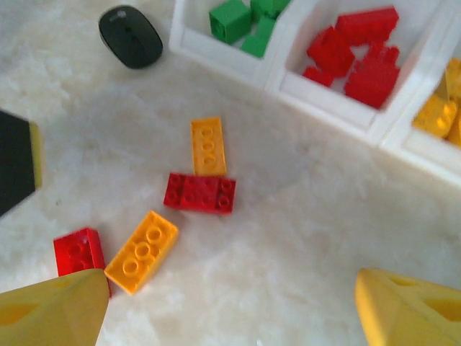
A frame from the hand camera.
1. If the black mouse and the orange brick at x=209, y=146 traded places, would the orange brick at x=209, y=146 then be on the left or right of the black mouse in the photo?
Left
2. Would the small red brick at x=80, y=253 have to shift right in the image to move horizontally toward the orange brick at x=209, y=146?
Yes
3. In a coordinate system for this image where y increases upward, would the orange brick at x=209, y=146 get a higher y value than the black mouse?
No
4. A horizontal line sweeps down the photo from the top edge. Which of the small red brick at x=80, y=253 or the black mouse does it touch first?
The black mouse
